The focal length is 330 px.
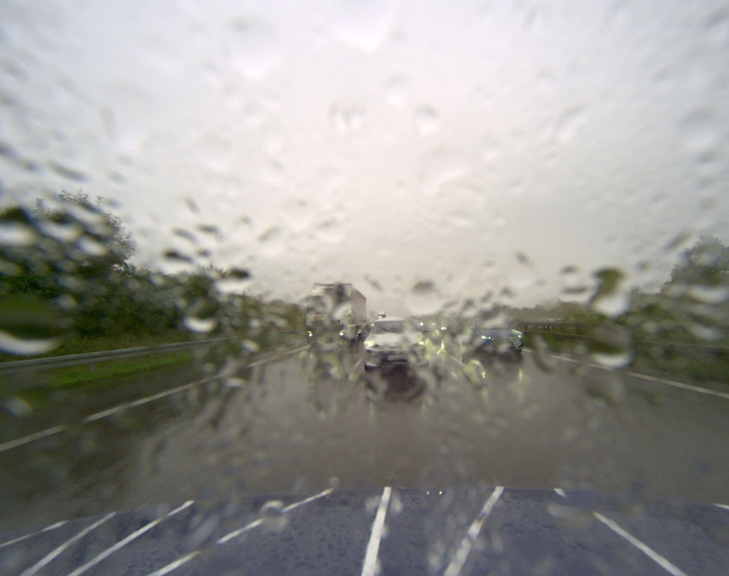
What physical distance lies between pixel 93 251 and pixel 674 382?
2206 centimetres

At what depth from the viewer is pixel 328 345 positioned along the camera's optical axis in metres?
19.5

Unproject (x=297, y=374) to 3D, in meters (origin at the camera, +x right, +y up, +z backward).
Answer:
(-2.04, -2.72, -10.26)

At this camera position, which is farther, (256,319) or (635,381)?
(256,319)

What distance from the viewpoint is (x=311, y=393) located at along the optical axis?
7549 mm

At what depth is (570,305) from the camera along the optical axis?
219 ft

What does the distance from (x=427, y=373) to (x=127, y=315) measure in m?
15.0

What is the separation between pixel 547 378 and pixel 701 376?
3.06 meters

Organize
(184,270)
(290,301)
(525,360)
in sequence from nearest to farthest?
(525,360)
(184,270)
(290,301)

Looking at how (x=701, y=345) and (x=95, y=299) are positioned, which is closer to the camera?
(x=701, y=345)

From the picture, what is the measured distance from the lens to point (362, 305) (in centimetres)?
2976

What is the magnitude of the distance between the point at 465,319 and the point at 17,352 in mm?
30558

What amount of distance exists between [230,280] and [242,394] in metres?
22.8

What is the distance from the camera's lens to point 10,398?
8.05 metres

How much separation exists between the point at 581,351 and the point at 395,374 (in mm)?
7391

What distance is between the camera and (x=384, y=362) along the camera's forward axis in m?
9.27

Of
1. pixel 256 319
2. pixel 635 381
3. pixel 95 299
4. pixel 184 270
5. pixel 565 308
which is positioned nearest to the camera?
pixel 635 381

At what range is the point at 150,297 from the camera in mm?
18207

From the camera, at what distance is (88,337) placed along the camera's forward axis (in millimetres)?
15364

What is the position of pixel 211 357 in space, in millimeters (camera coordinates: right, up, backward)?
(-7296, -3430, -16287)

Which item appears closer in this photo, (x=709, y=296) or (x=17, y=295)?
(x=17, y=295)

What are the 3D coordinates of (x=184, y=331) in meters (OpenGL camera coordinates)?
(-11.09, -2.84, -21.27)

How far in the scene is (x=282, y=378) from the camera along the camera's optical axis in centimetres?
961
